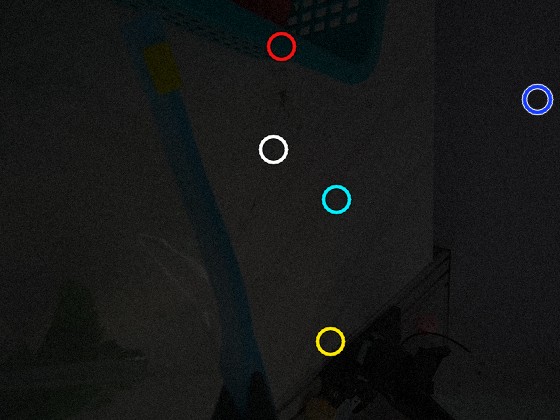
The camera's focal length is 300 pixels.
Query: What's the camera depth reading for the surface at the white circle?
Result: 12.6 inches
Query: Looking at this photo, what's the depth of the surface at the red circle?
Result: 7.0 inches
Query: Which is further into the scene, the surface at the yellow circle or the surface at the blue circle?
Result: the surface at the blue circle
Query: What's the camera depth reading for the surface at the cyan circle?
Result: 15.9 inches
